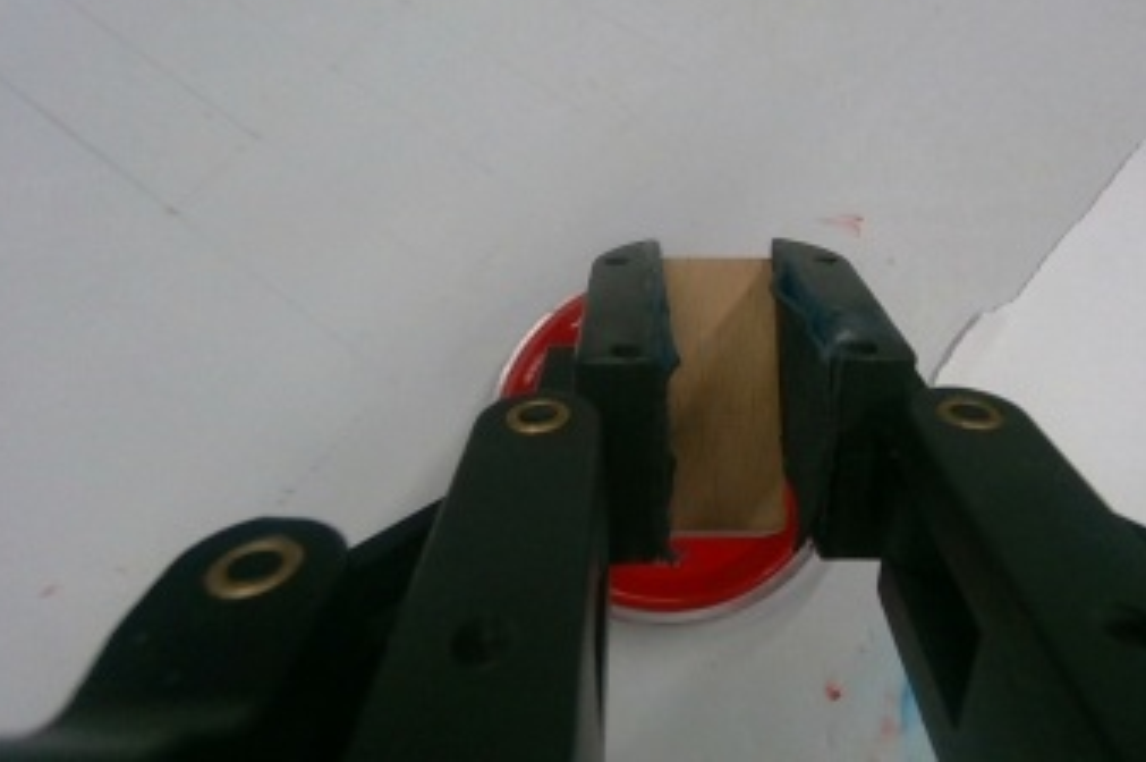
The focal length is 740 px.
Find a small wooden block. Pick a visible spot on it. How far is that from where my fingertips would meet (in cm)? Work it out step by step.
Where the fingertips would meet: pixel (709, 322), depth ≈ 10.8 cm
Small wooden block: pixel (722, 409), depth ≈ 9.7 cm
Forward = object depth − fingertip depth = 9.7 − 10.8 = -1.1 cm
Right of the fingertips ≈ 0.1 cm
Down from the fingertips ≈ 1.2 cm
Straight-line distance = √(forward² + right² + down²) = √((-1.1)² + 0.1² + 1.2²) = 1.6 cm
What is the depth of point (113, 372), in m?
0.182
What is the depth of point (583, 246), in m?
0.193
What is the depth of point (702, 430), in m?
0.097
